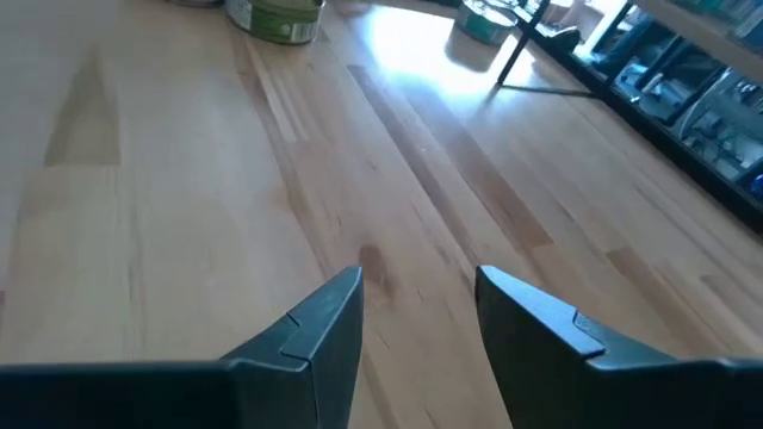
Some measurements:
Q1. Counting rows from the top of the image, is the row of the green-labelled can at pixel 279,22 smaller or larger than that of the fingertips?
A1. smaller

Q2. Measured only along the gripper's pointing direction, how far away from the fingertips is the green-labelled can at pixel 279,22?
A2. 276mm

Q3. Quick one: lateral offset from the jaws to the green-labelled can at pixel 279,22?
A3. left 107mm

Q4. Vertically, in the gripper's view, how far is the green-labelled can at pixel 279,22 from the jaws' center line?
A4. up 96mm

